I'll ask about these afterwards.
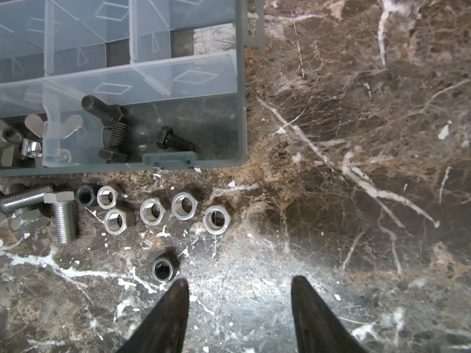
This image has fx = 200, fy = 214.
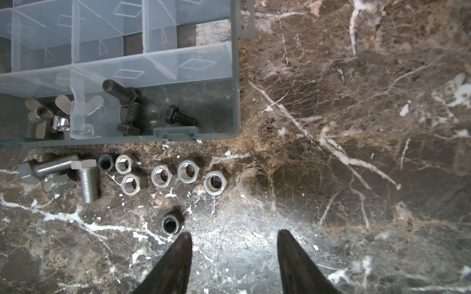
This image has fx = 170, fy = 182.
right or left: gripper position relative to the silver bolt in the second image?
right
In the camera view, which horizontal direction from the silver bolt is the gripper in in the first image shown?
right
